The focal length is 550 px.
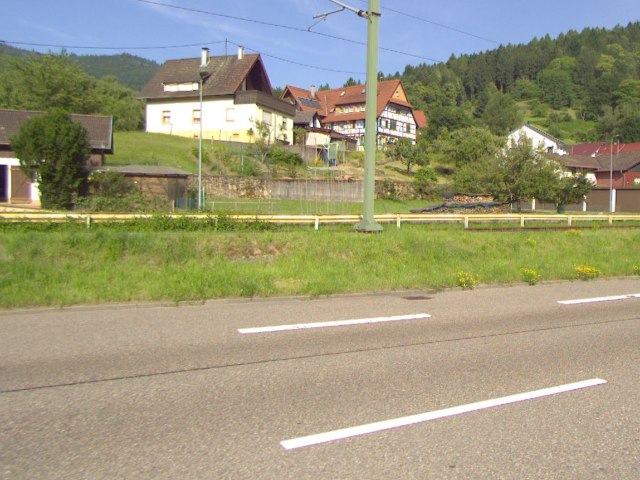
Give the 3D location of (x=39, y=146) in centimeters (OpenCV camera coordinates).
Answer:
(-1384, -452, 2867)

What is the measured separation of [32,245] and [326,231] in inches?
221

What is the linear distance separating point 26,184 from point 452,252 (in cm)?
2814

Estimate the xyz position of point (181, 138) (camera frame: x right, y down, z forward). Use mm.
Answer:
(-11397, -8107, 46761)

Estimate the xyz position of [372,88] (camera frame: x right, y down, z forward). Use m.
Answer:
(1.34, -3.66, 13.56)

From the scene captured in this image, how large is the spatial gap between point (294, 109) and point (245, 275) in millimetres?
64466

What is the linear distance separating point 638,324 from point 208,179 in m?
35.2

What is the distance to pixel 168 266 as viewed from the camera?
959cm

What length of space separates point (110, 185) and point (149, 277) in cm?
2348

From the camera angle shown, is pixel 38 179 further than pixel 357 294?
Yes

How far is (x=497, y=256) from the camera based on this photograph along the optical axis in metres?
12.5

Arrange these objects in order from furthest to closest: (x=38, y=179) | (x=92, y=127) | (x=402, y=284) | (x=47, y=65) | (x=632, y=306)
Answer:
1. (x=47, y=65)
2. (x=92, y=127)
3. (x=38, y=179)
4. (x=402, y=284)
5. (x=632, y=306)

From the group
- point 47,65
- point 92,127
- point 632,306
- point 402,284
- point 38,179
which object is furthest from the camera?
point 47,65

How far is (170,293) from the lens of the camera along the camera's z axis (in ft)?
28.8

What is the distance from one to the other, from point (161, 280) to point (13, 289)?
1974 millimetres

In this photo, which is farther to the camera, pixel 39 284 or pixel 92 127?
pixel 92 127

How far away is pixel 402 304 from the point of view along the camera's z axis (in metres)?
8.10

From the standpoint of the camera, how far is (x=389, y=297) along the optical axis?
8537 millimetres

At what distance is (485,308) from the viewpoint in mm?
7770

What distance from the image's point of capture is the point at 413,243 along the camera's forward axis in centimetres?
1283

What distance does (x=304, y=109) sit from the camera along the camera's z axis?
71.1 meters

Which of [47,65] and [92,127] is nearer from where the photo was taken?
[92,127]

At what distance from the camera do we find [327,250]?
11.8 m
